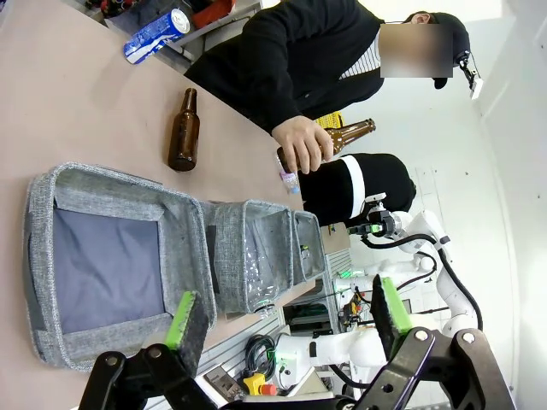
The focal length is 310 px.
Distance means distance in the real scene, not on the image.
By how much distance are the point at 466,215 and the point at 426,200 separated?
0.497 metres

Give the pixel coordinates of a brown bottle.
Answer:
(341,135)

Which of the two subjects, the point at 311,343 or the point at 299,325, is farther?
the point at 299,325

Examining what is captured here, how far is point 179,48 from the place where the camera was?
207.8cm

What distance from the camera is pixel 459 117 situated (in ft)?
9.771

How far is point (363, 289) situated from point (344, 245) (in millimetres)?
718

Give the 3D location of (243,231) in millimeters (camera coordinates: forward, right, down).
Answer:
(550, -57, 37)

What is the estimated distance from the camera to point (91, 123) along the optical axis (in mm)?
403

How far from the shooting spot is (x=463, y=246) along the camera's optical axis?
3015 mm

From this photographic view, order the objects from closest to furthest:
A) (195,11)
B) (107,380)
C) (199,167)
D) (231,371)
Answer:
(107,380) < (199,167) < (231,371) < (195,11)

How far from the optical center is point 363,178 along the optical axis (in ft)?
5.186

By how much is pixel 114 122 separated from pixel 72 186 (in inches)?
6.17

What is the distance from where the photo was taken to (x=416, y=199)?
3.259m

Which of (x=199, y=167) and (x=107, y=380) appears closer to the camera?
(x=107, y=380)

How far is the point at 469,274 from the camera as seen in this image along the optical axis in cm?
298.1

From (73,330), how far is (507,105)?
3.214 metres

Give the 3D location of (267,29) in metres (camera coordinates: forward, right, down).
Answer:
(0.634, -0.016, -0.418)

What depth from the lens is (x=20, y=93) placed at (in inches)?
11.13
